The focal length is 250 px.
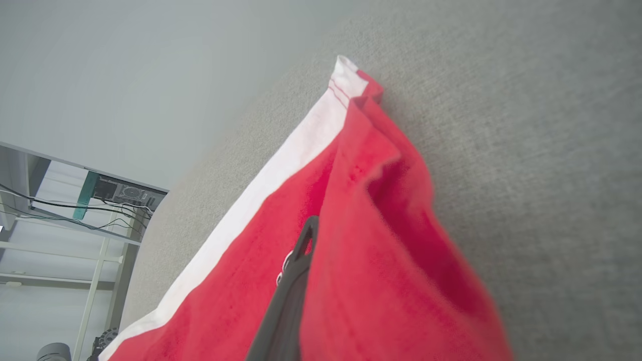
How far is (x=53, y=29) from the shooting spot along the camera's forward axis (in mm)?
415

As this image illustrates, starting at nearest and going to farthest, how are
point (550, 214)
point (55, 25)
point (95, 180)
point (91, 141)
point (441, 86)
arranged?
point (550, 214), point (441, 86), point (55, 25), point (91, 141), point (95, 180)

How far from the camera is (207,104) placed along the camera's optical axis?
59.9 cm

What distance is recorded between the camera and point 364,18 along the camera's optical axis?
0.19 m

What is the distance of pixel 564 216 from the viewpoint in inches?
2.62

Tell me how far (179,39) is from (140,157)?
44.0cm

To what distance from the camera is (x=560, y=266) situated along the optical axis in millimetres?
64

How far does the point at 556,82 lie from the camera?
0.08 metres

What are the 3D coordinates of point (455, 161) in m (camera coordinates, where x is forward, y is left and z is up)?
(0.095, -0.052, 0.007)

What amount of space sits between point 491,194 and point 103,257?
2.41 m

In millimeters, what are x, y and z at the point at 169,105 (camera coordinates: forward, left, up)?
(593, 365, 178)

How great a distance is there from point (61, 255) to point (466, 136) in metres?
2.47

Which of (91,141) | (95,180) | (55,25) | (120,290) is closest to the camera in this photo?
(55,25)

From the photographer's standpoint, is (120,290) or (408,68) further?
(120,290)

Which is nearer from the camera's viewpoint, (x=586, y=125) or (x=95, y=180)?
(x=586, y=125)

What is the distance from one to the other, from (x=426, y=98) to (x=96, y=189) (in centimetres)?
151.9

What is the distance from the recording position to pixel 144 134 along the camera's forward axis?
26.07 inches

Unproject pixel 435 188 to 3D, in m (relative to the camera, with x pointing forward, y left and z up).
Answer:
(0.095, -0.044, -0.004)

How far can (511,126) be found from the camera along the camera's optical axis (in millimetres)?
85

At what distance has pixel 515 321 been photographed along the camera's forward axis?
6.6cm

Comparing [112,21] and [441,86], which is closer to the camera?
[441,86]

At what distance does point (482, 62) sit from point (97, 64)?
673 mm

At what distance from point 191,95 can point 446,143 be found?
2.021 ft
